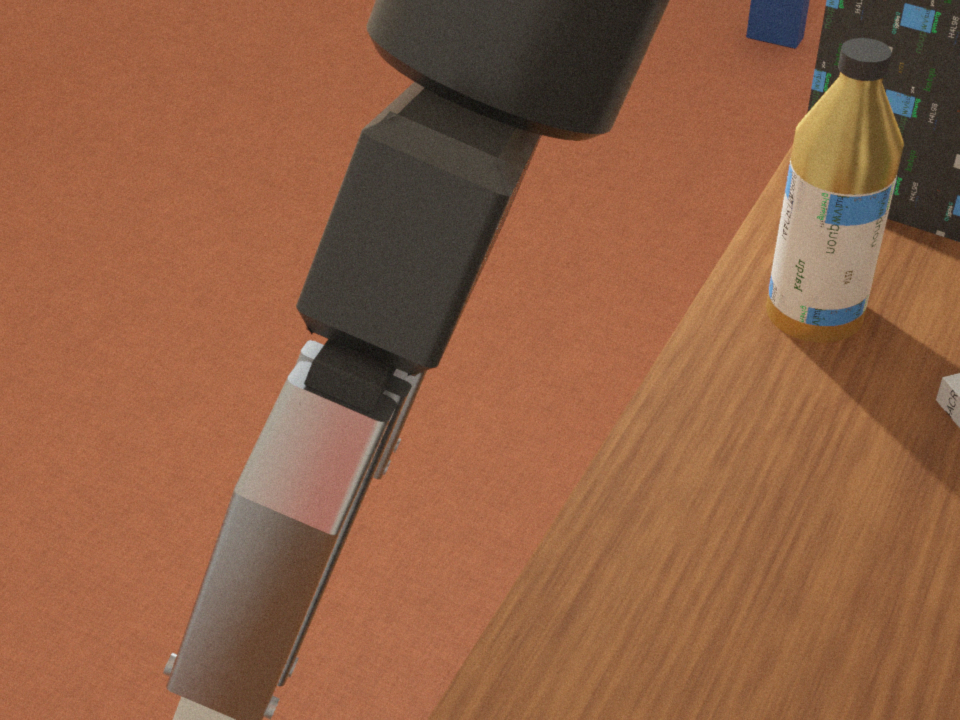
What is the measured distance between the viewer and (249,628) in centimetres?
26.3

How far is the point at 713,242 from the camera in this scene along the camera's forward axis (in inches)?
95.91

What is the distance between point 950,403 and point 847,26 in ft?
0.943

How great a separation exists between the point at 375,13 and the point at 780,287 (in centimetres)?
70.5

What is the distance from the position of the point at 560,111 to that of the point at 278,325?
6.666 ft

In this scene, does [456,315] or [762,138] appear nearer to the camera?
[456,315]

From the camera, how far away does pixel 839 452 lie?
0.874 meters

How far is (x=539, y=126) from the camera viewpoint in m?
0.271

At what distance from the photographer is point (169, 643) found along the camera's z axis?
1790 mm

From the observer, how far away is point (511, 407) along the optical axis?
212.1cm

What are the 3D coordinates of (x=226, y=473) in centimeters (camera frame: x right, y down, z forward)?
(-37.1, 16.6, 201.9)

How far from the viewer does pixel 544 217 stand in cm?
249.6

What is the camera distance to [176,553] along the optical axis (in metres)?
1.905

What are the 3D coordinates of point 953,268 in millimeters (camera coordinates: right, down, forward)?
(349, -67, 1016)

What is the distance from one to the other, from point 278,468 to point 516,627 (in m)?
0.542

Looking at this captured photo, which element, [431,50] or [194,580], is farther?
[194,580]

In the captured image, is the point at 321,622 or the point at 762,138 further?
the point at 762,138
